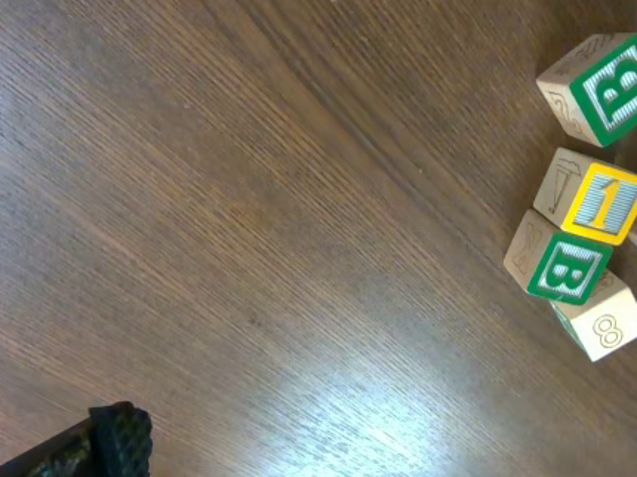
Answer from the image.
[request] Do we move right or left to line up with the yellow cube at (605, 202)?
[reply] right
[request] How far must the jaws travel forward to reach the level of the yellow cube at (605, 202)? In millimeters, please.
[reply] 114
